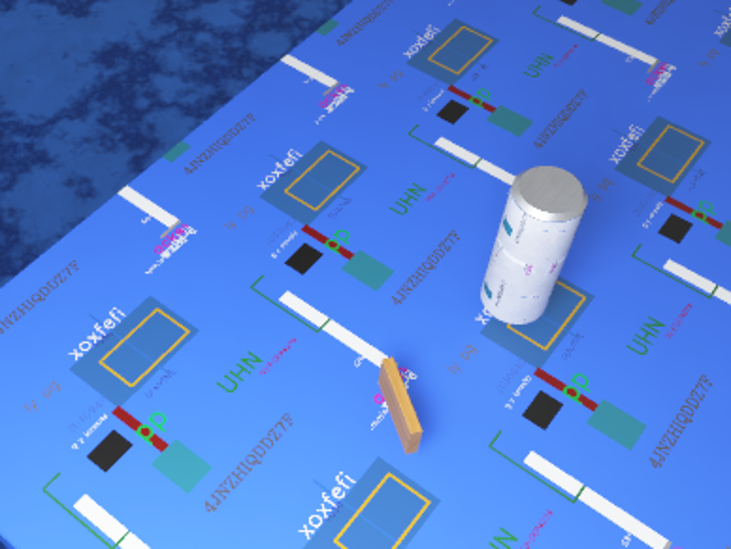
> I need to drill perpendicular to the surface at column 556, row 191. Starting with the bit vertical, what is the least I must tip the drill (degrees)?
0
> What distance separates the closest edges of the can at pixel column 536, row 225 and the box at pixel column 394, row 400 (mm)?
103
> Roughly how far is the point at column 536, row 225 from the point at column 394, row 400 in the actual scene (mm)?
160
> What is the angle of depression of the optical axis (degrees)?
53
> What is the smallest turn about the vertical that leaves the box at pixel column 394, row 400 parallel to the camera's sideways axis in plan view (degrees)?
72
